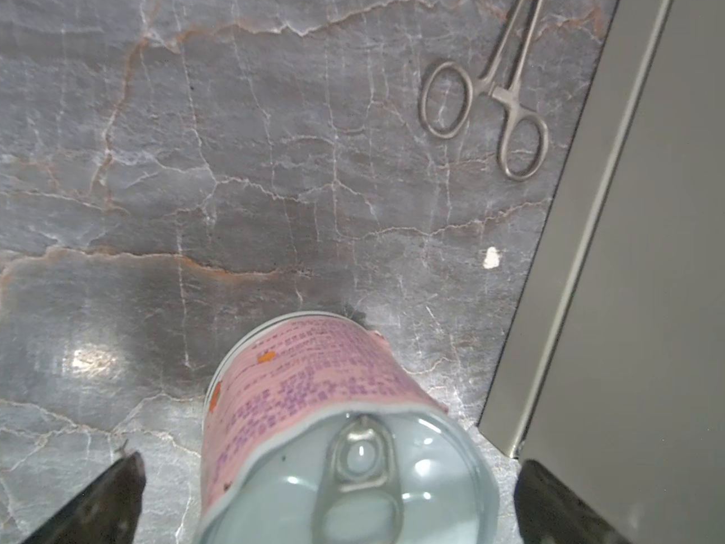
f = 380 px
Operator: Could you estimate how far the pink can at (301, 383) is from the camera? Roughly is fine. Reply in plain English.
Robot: Somewhere near 0.09 m.
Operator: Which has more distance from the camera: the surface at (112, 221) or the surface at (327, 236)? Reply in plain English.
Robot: The surface at (327, 236), I'd say.
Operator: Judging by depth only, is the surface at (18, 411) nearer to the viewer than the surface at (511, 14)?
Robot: yes
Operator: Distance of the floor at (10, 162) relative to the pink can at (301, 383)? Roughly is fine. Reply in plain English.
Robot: It's about 0.10 m.
